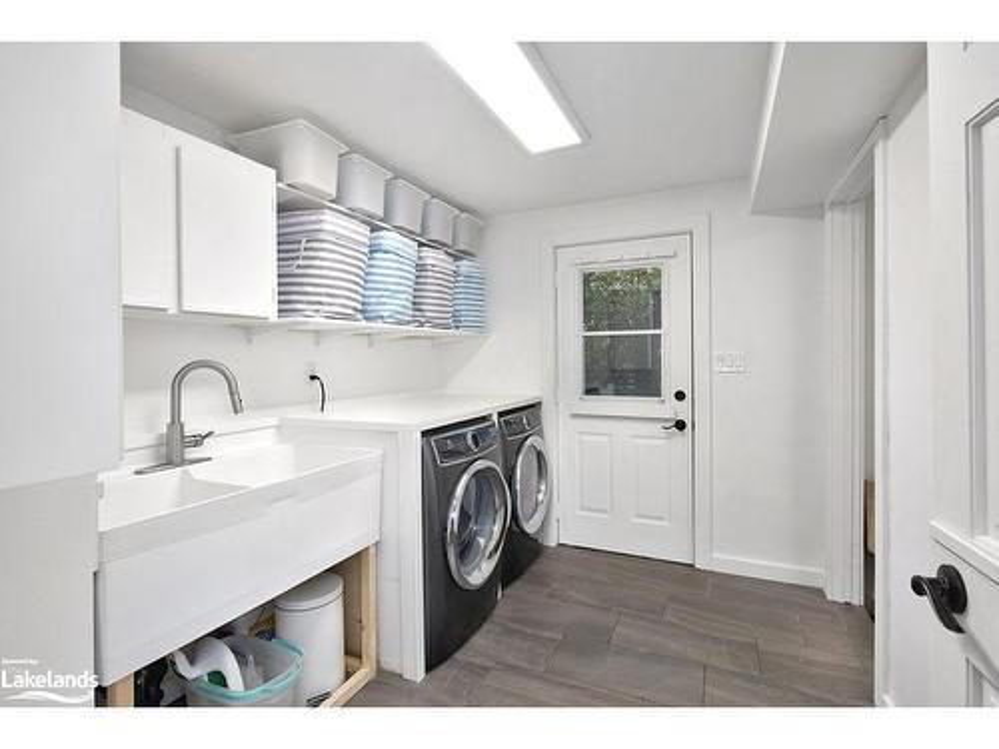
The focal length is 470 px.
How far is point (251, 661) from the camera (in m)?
1.427
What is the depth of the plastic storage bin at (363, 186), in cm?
210.5
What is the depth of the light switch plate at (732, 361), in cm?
270.1
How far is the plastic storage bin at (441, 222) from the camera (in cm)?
272.3
